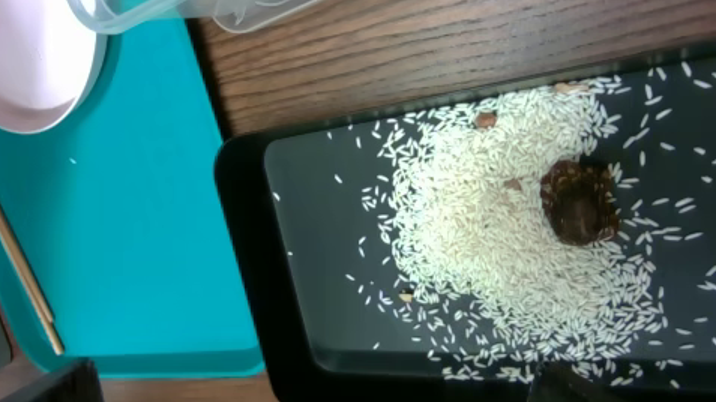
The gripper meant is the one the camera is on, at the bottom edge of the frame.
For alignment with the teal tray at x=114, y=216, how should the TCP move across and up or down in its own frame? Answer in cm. Left by 15.8 centimetres and down by 9.4 centimetres.
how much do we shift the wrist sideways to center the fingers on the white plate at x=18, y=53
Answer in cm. Left by 22.5 centimetres.
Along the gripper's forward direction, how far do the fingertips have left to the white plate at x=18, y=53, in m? 0.309 metres.
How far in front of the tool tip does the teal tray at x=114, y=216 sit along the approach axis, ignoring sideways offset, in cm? 27.3 centimetres.
